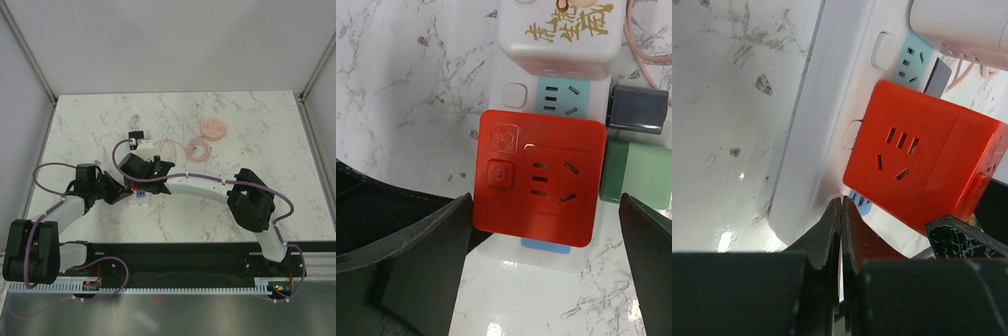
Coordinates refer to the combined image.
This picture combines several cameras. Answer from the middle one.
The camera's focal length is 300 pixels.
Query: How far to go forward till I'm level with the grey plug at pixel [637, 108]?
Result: 6.4 centimetres or so.
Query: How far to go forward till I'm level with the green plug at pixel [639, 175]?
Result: 3.5 centimetres or so.
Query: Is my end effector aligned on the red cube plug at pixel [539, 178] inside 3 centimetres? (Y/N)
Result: Y
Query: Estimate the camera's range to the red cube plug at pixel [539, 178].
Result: Looks like 13.9 centimetres.
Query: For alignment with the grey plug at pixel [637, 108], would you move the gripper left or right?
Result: Easy: right.
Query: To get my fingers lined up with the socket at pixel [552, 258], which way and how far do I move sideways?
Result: 0.4 centimetres to the right, approximately.
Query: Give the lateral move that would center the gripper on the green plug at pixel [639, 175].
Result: Close to 6.0 centimetres to the right.
